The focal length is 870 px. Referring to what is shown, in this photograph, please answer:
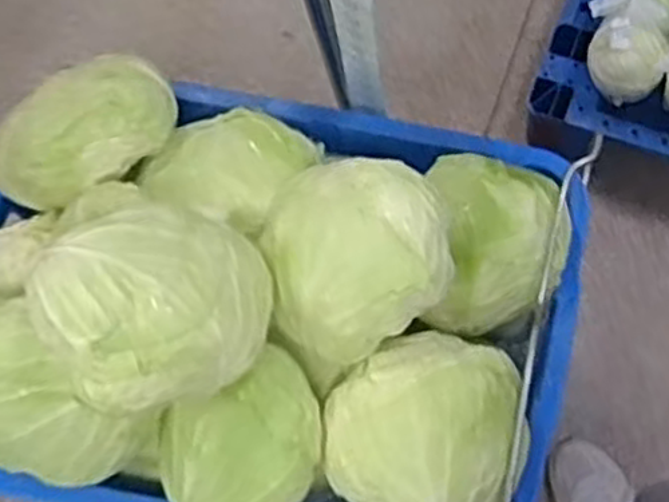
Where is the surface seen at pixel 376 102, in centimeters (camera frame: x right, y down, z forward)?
(5.7, -18.8, 110.9)

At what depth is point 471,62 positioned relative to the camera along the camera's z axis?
5.294 ft

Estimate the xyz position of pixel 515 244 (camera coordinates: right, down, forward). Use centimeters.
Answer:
(19.3, -0.6, 90.8)

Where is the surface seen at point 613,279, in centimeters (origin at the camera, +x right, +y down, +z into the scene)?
(46.8, 5.1, 141.3)

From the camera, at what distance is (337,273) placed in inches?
33.08

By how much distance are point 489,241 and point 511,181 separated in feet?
0.255

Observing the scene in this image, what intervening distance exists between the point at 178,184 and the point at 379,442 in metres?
0.355

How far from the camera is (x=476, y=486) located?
82.6cm

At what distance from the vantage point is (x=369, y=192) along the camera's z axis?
0.867 m

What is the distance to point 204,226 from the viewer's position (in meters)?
0.849

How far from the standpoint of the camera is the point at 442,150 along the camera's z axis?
1022 mm

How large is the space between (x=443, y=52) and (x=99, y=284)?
1013mm

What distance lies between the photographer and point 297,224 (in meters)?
0.888

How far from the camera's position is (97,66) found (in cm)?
105.5

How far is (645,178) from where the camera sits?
1.454 m
